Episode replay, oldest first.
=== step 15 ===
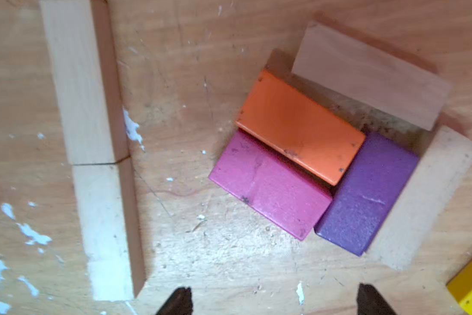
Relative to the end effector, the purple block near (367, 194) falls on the right.
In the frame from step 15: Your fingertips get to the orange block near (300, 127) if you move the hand 1.1 centimetres to the right, 2.8 centimetres up and 7.0 centimetres forward.
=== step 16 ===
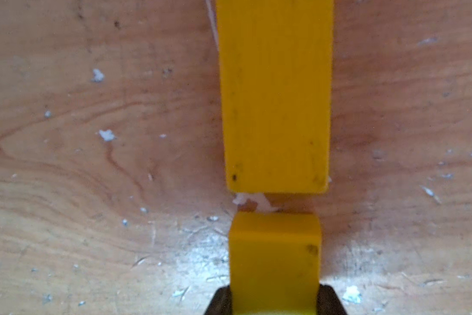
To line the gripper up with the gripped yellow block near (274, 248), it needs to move 0.1 centimetres to the left.
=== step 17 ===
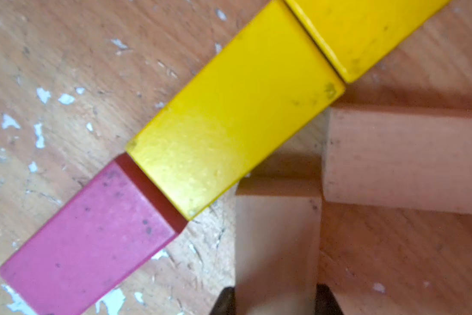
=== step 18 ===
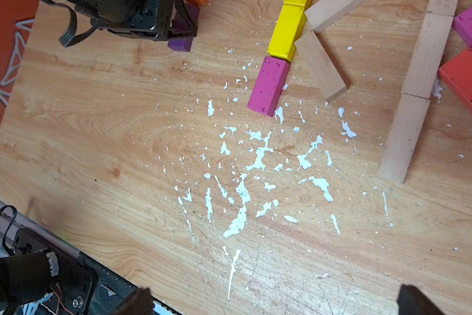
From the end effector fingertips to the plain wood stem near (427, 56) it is 25.5 centimetres.
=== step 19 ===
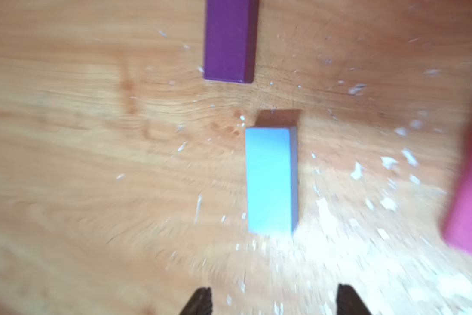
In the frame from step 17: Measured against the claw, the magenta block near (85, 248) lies left.
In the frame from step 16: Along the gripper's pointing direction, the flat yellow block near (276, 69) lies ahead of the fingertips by 1.3 centimetres.
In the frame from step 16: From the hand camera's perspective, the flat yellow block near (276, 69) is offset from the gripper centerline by 6.9 centimetres up.
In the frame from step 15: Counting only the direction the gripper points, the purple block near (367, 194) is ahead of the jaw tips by 6.1 centimetres.
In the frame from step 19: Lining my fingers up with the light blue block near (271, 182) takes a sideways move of 0.4 centimetres to the left.
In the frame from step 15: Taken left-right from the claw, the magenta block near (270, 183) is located 0.4 centimetres to the left.
